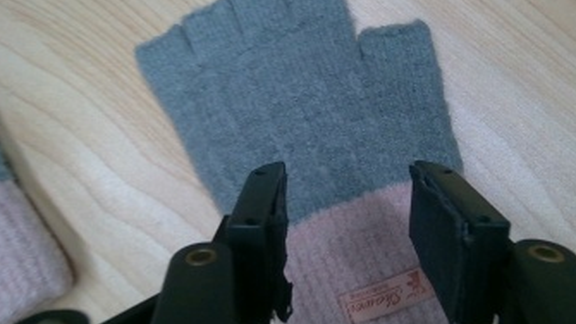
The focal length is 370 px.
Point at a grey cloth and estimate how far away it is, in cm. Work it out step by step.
Position in the image: (275, 92)
Endpoints: (178, 132), (432, 50)
Apparent size = sqrt((432 - 178)^2 + (132 - 50)^2) = 267 px
Real size ≈ 10.9 cm
Distance = focal length * real size / apparent size = 370 * 10.9 / 267 = 15.1 cm
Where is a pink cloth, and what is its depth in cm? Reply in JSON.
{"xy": [12, 274], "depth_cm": 13.9}
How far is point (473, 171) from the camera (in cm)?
14.6
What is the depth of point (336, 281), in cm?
13.1
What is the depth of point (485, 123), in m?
0.148
